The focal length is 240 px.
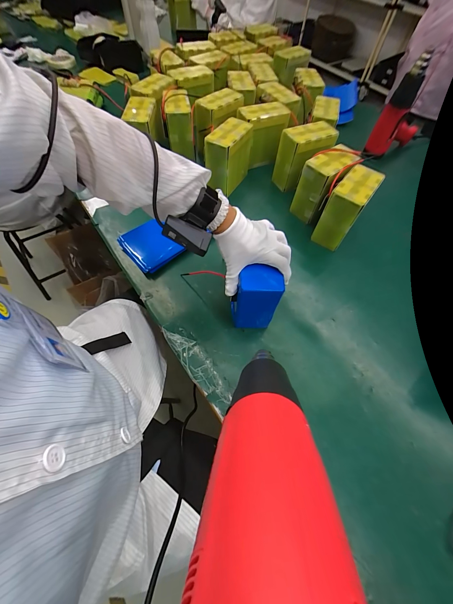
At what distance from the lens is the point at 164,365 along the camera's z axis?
1.816ft

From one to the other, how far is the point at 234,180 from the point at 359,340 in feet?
1.761

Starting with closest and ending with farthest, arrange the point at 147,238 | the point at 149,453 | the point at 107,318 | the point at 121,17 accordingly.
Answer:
the point at 149,453 < the point at 107,318 < the point at 147,238 < the point at 121,17

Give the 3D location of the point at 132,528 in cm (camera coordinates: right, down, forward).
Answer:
(-13.2, 31.9, 34.5)

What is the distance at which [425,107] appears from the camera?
3.839 feet

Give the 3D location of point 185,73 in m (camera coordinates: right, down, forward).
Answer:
(-0.134, -0.743, 0.797)

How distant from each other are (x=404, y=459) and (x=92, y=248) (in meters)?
1.260

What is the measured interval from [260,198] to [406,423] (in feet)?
2.182

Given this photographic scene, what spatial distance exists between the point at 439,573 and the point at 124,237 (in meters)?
0.804

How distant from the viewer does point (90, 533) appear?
0.706 feet

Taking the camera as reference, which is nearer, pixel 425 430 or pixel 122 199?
pixel 122 199

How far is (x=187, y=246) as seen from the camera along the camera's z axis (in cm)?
35.9

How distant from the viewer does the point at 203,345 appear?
49.2 cm

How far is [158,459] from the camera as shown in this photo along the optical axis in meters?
0.415

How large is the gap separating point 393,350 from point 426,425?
0.142 m

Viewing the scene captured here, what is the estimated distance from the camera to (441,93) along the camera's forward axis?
1.125 meters

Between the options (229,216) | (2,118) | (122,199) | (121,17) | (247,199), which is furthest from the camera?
(121,17)

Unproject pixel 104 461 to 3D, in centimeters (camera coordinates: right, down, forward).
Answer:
(-12.2, 16.0, 24.5)

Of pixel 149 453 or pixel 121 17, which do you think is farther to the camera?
pixel 121 17

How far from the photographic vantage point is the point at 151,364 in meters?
0.524

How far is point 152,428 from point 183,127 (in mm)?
787

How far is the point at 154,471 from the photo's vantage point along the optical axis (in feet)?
1.308
